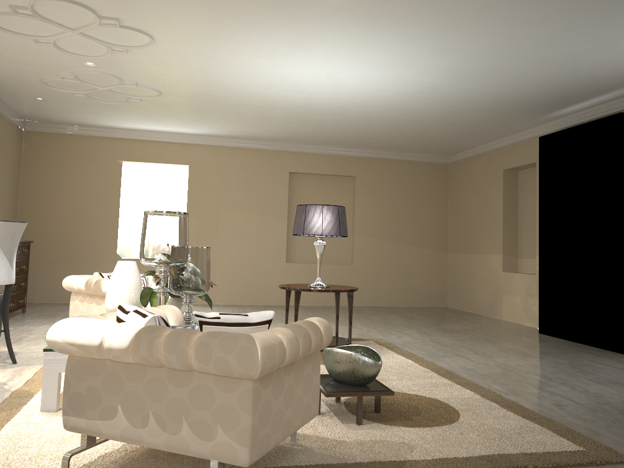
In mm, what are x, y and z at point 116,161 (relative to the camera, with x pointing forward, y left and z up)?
(7503, 2686, 994)

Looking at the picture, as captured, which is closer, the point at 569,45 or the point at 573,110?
the point at 569,45

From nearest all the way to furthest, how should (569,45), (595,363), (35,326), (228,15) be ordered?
(228,15) < (569,45) < (595,363) < (35,326)

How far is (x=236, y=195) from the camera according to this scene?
787cm

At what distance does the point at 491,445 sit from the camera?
2.38m

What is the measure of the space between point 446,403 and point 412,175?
19.1 ft

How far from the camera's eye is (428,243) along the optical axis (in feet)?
28.0

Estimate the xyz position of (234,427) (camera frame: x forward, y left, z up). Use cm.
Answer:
(171, 24, -59)

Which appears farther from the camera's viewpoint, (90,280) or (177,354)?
(90,280)

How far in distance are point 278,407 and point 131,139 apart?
21.2 ft

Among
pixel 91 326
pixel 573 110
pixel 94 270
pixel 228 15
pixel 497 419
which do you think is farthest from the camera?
pixel 94 270

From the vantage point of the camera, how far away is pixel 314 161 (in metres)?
8.14

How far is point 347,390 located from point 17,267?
4.60 meters

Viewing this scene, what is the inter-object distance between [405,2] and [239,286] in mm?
5265

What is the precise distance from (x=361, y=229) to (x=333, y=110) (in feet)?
8.67

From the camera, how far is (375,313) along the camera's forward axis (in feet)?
24.0

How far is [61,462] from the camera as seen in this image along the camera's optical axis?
80.9 inches

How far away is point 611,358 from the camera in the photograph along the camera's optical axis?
4634mm

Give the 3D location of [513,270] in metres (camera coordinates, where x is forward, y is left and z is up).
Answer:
(7.19, -2.62, -0.48)

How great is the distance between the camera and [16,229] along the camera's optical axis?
355cm

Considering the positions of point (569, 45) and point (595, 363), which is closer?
point (569, 45)

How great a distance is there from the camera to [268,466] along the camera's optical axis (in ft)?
6.82

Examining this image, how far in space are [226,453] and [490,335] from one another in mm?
4520
